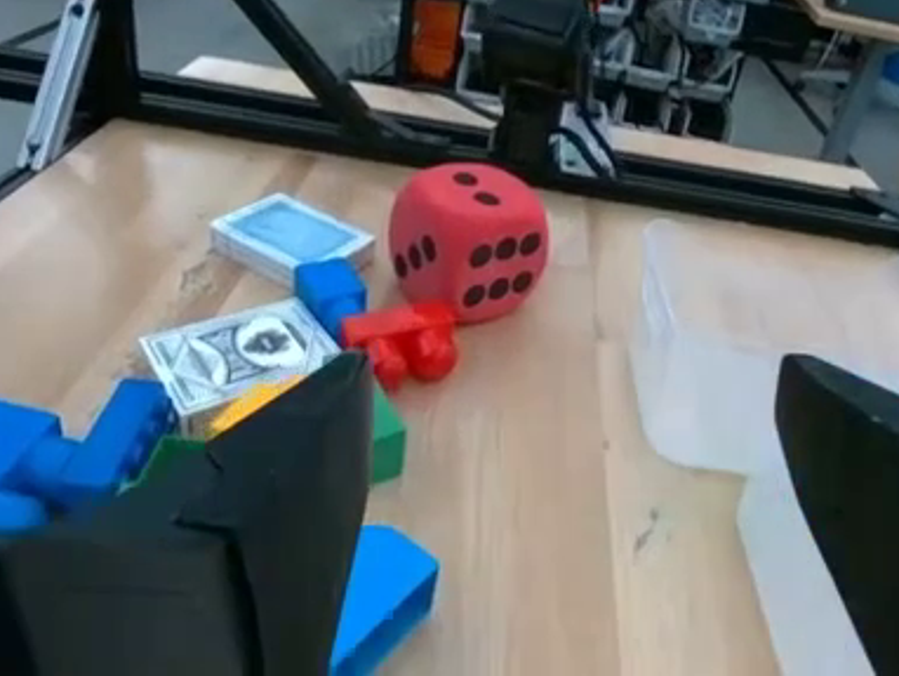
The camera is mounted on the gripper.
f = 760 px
Is the die located at 467,232 leftward or rightward of the gripper?
Left.
vertical offset, wrist-cam image, gripper line to the green brick located at 389,429
(in inches)
5.9 inches down.
The gripper must shift which way to line up with the blue brick located at 330,288, left or right?
Left.
If you want to line up with the green brick located at 389,429, is it a left or a right move?
Left.
Forward gap along the gripper's pointing direction between gripper tips and the die located at 467,232, in inches?
Roughly 13.0 inches.
How far is the blue brick located at 330,288 from where the picture was taken, in inches?
Roughly 17.7 inches.
Find the distance between the green brick located at 389,429 and the camera. (in inches)
Roughly 14.3 inches.
